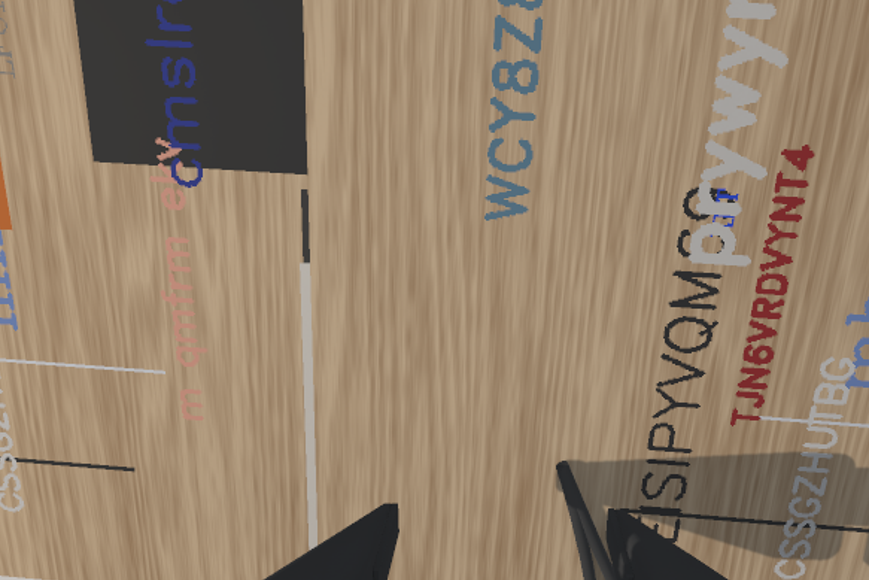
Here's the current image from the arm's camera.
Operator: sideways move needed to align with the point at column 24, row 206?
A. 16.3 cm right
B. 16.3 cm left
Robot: B.
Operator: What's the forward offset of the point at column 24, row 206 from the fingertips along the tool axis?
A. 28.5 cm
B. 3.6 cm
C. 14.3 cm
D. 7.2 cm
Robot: B.
